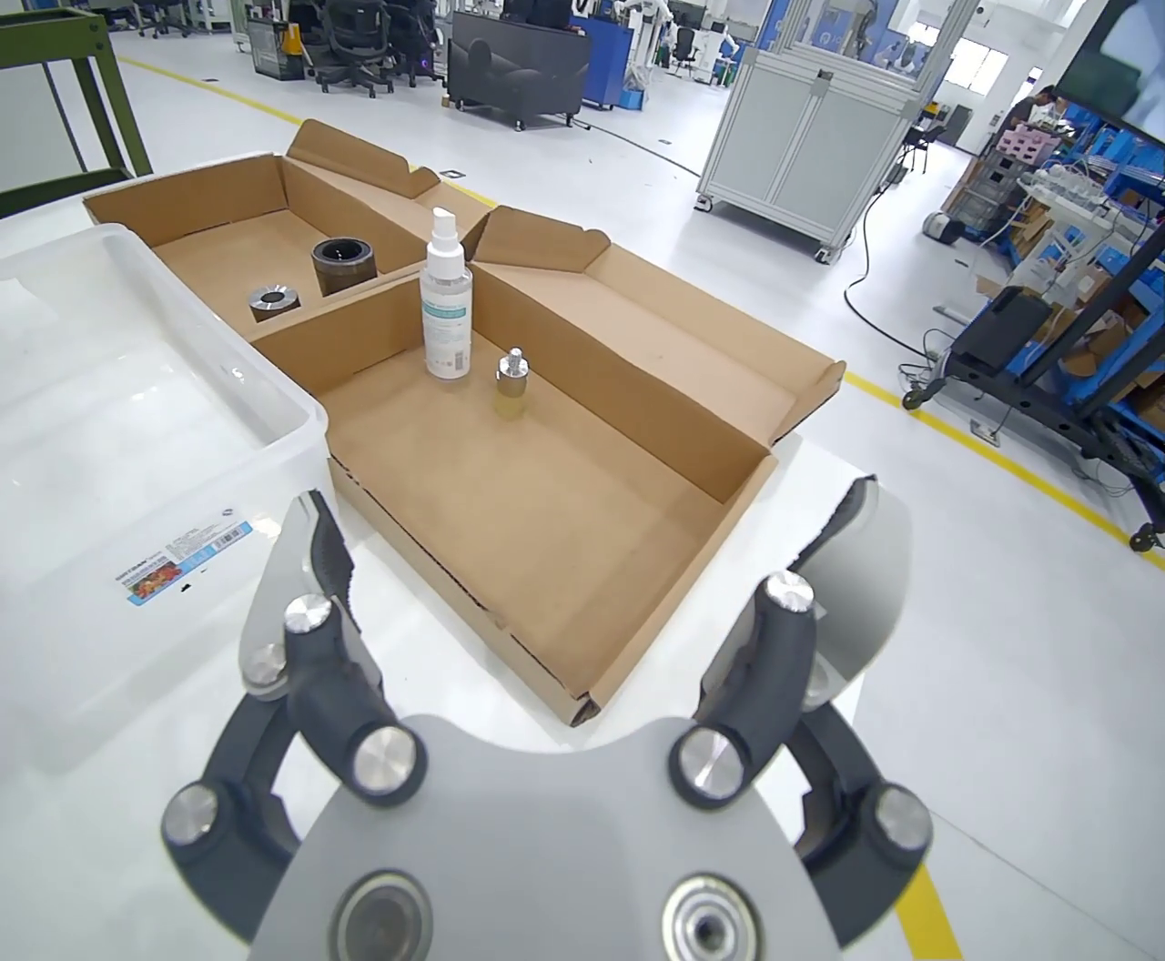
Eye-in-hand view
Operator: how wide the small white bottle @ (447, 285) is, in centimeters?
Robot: 3.8 cm
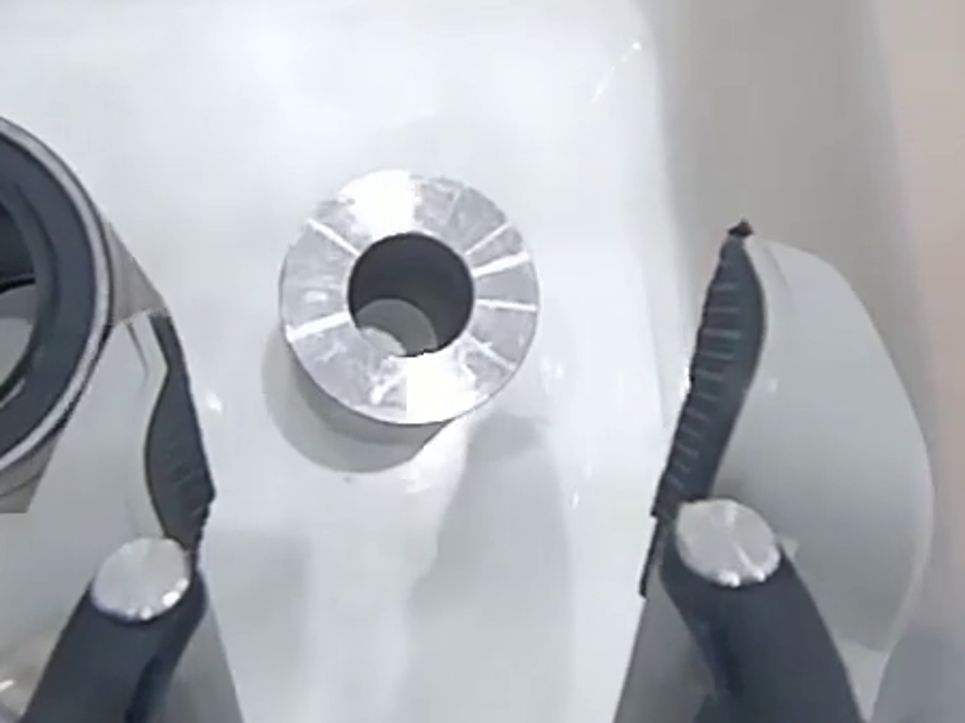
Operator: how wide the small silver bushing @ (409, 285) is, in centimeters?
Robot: 3.8 cm
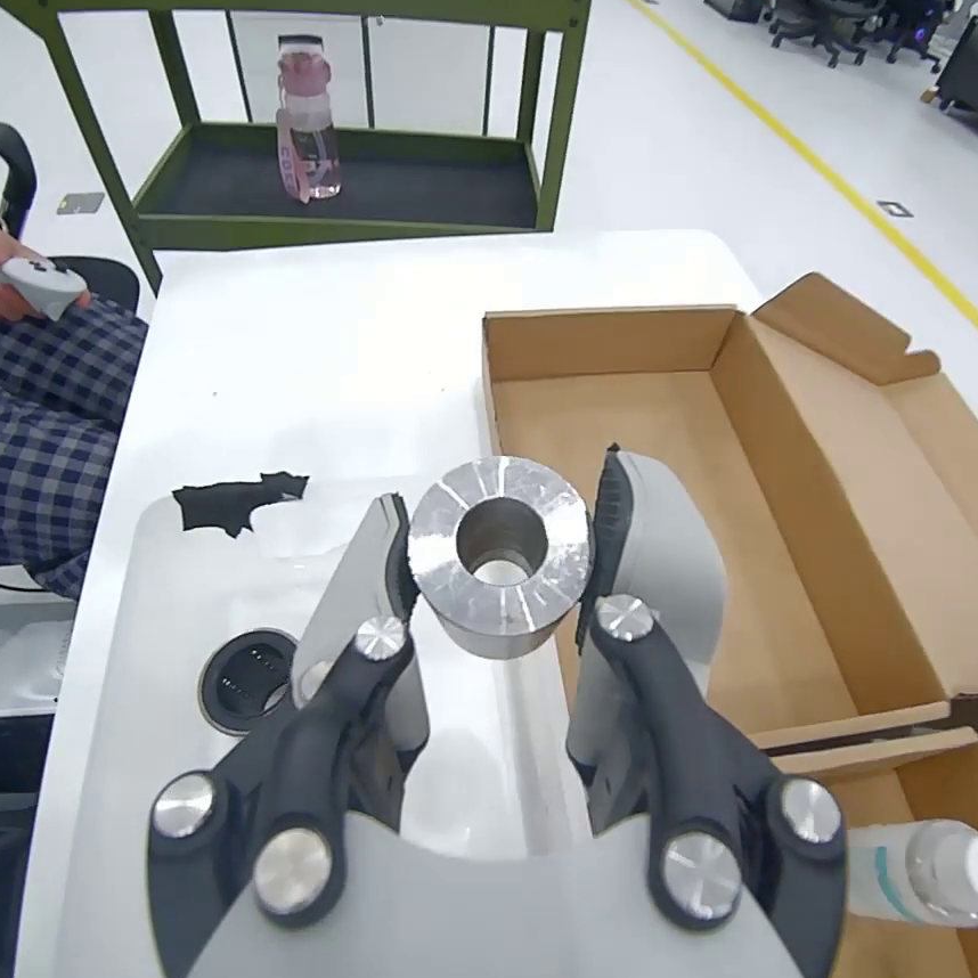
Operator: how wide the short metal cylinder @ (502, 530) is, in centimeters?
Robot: 3.8 cm
